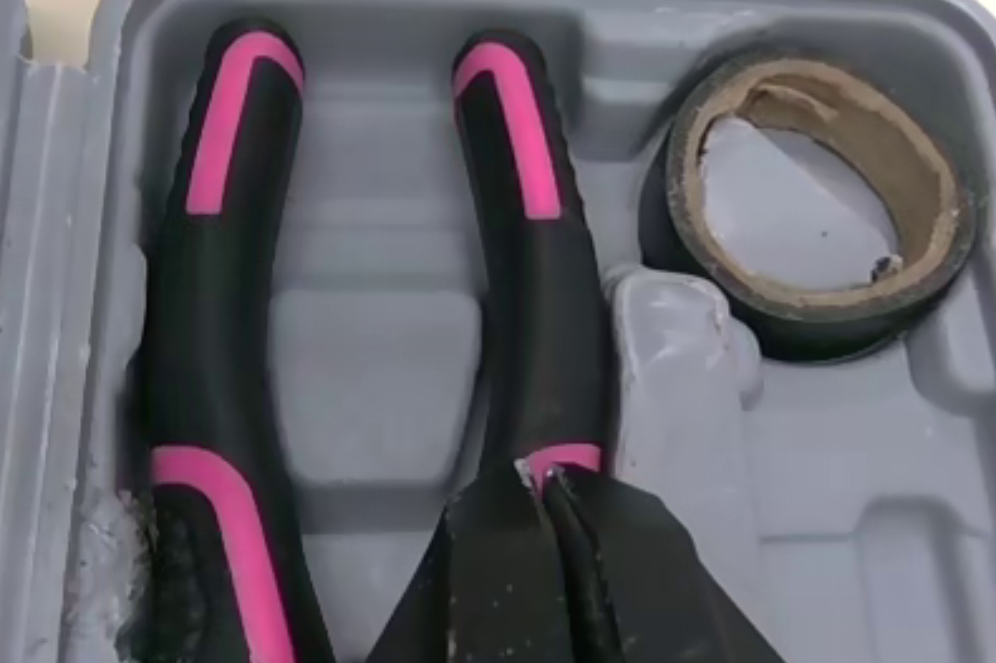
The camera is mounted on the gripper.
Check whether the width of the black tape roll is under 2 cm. Nope.
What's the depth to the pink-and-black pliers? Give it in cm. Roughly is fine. By my estimate, the pink-and-black pliers are 11 cm from the camera.
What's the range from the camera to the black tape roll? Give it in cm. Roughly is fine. By my estimate, the black tape roll is 13 cm from the camera.
